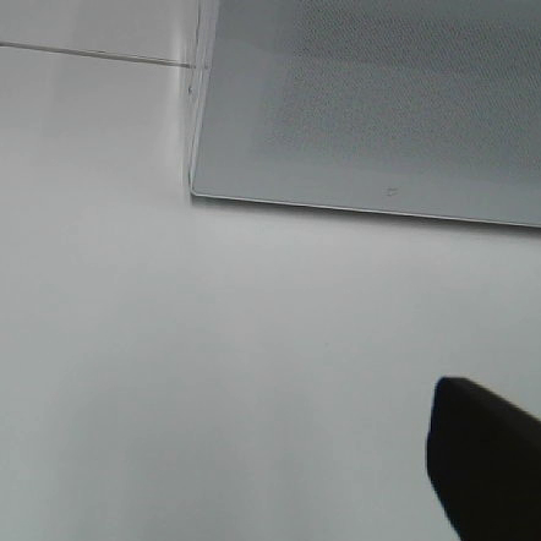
- Does the microwave seen at column 442, row 109 lie left or right of the jaws?
- Right
- How far in the gripper's pointing direction does the microwave seen at column 442, row 109 lie beyond the fingertips?
- 34.3 cm
